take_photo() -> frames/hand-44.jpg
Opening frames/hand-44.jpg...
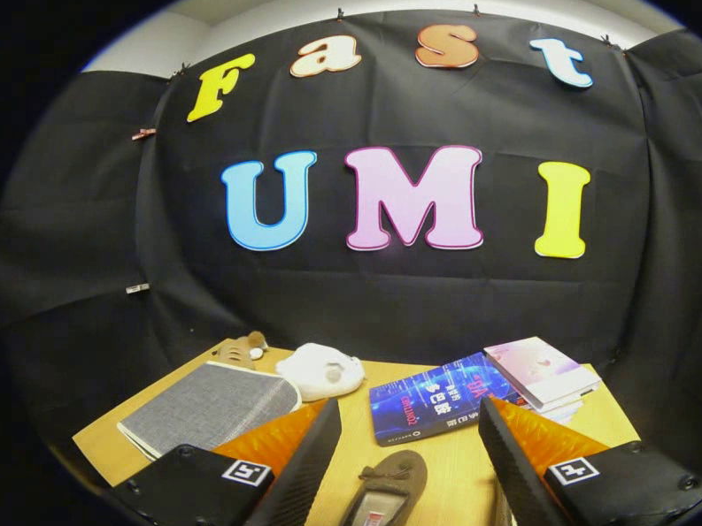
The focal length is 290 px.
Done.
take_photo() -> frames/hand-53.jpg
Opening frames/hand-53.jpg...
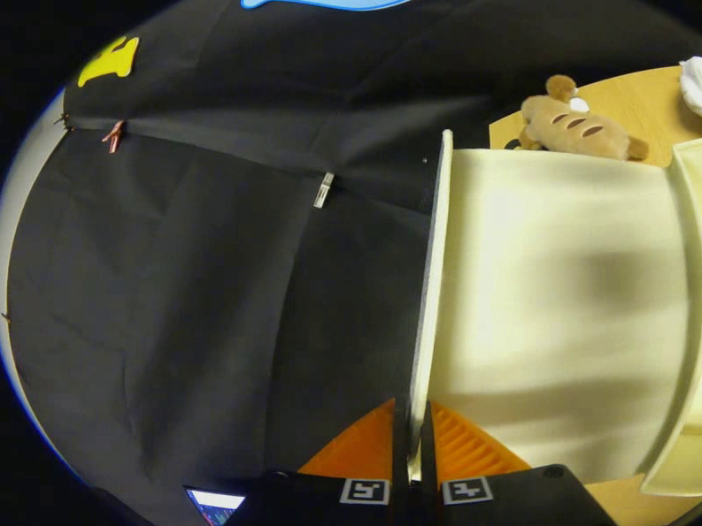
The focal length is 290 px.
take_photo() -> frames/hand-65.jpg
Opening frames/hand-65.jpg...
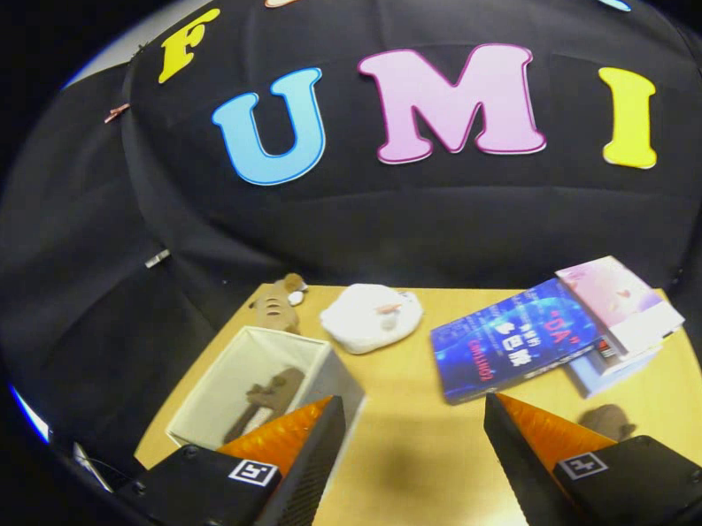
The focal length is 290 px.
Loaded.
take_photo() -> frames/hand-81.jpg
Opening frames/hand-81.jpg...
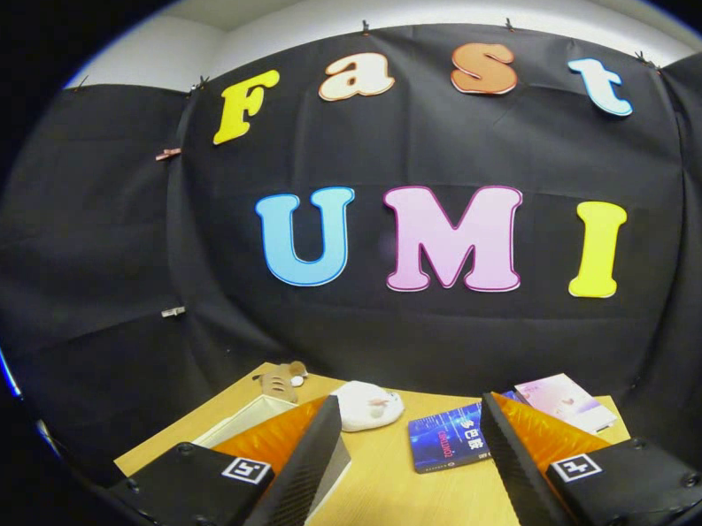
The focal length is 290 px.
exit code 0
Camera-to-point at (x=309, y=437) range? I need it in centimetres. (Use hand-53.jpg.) Estimated at 61.9 cm.
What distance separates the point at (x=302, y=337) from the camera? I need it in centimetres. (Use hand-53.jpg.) Somewhere near 68.2 cm.
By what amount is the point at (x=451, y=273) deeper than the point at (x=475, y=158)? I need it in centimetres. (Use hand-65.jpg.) Around 18.6 cm deeper.
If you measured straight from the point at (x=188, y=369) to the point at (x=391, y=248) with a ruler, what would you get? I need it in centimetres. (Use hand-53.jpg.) 65.3 cm or so.
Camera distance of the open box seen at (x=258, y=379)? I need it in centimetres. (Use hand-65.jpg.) Maybe 50.1 cm.
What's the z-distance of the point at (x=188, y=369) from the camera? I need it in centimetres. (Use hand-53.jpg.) Somewhere near 56.5 cm.
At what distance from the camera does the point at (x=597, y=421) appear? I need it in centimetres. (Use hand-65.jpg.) It's about 22.2 cm away.
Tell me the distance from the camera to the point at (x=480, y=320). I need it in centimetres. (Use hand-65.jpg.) Roughly 47.1 cm.
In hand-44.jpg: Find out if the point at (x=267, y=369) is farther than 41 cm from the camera Yep.
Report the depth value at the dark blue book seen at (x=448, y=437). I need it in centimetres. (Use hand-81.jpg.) 47.5 cm from the camera.
